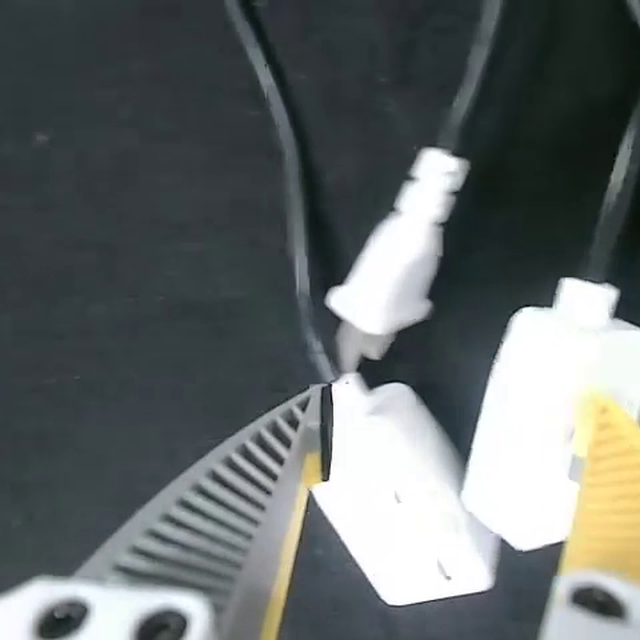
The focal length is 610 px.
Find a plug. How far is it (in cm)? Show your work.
Location: (390, 496)
Endpoints: (336, 533), (456, 456)
Size in the image = √((456 − 336)² + (533 − 456)²) = 143 px
Physical size ≈ 3.2 cm
Depth = focal length × physical size ÷ size in the image = 610 × 3.2 ÷ 143 = 13.7 cm
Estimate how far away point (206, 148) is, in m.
0.14
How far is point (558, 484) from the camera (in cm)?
12.4
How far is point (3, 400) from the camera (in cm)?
16.0
